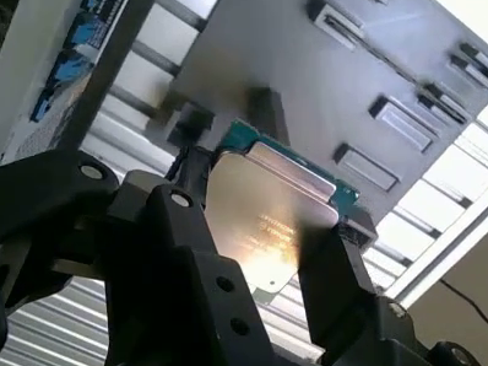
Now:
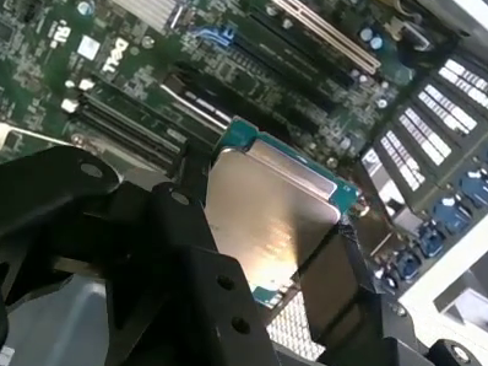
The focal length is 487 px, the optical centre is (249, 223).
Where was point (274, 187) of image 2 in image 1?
moved
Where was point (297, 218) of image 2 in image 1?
moved
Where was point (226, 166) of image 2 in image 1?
moved
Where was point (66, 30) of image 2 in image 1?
out of view
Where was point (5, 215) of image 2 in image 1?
on the gripper
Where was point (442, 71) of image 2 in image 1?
out of view
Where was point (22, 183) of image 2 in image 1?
on the gripper
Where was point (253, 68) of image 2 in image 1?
out of view
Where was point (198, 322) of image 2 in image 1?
on the gripper
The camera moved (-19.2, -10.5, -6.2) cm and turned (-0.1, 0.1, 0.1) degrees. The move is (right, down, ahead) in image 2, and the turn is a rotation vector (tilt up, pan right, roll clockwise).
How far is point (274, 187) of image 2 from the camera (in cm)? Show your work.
Match in image 1: it moved, so can't triangulate
Depth ≈ 14.2 cm
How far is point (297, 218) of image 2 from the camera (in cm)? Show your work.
Match in image 1: it moved, so can't triangulate
Depth ≈ 14.7 cm
